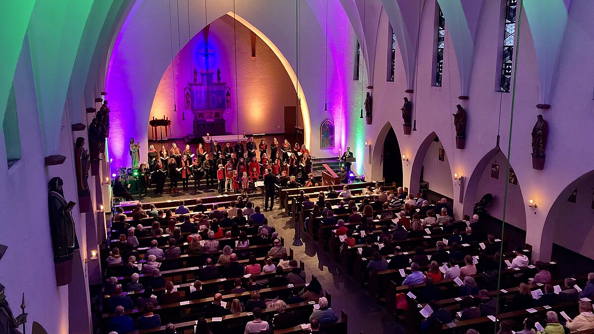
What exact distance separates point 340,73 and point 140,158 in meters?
9.53

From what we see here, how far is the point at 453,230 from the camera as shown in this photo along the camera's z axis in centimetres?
1312

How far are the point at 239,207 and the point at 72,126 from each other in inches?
267

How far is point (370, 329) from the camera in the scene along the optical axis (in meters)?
9.70

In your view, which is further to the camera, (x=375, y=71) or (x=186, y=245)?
(x=375, y=71)

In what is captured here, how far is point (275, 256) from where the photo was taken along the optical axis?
444 inches

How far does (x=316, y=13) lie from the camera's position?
21703 millimetres

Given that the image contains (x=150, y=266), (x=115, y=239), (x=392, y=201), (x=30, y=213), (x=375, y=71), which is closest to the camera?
(x=30, y=213)

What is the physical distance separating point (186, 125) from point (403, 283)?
18.9 meters

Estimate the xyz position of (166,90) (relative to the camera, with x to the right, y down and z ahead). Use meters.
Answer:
(-6.66, -3.90, 25.42)

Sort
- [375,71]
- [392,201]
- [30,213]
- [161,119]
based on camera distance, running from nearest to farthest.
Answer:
[30,213]
[392,201]
[375,71]
[161,119]

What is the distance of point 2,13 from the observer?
3.29 meters

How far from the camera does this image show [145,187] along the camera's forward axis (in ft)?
61.5

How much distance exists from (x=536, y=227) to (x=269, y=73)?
17.8m

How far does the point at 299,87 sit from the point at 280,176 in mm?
5813

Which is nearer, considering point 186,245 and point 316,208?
point 186,245

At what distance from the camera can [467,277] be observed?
939 cm

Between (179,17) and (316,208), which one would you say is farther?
(179,17)

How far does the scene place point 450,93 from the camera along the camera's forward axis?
15.1 meters

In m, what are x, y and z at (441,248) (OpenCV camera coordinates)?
(3.26, 1.83, 11.30)

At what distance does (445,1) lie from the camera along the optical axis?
13.6 m

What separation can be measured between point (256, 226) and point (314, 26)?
39.0 ft

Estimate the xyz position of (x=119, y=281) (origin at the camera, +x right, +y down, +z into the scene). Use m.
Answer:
(-3.69, 2.38, 10.37)
